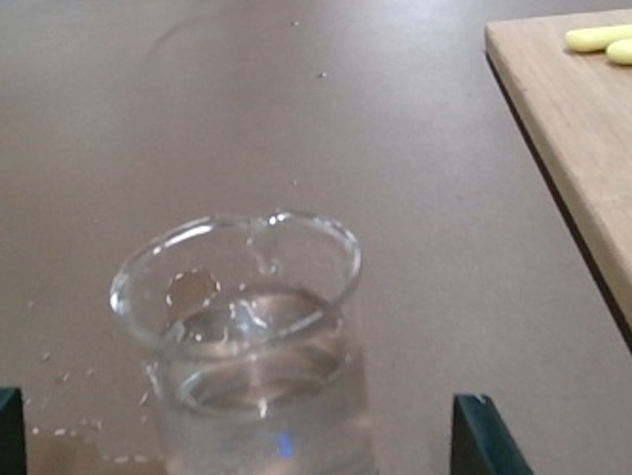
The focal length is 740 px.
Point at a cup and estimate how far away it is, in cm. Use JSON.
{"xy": [236, 306], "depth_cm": 22.9}
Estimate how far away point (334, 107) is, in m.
0.39
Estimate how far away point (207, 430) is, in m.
0.18
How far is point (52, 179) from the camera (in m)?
0.35
